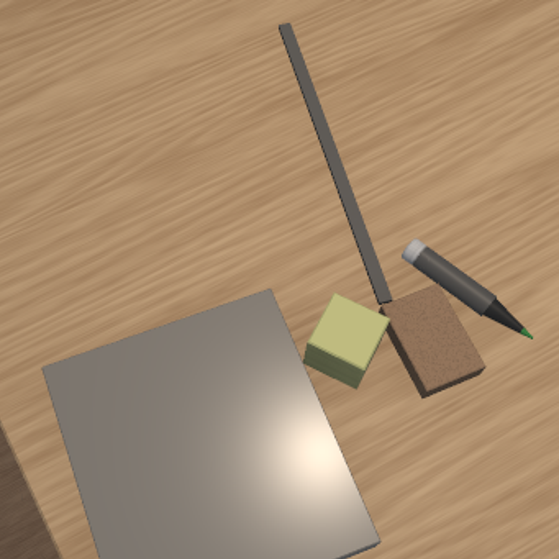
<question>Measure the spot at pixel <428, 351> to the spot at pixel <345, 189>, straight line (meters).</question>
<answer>about 0.151 m</answer>
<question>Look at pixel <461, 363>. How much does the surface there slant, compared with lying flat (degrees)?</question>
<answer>about 0 degrees</answer>
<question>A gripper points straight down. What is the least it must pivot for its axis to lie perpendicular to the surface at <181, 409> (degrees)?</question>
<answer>about 0 degrees</answer>
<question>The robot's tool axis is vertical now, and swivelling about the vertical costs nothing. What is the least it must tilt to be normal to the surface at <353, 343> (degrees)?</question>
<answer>about 0 degrees</answer>
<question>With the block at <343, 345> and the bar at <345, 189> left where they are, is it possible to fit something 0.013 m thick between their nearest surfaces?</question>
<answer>yes</answer>
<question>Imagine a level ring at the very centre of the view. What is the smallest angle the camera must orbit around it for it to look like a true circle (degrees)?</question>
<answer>about 26 degrees</answer>
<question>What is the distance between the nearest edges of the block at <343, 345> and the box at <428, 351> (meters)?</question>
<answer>about 0.007 m</answer>
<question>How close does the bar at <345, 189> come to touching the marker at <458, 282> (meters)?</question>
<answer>about 0.017 m</answer>
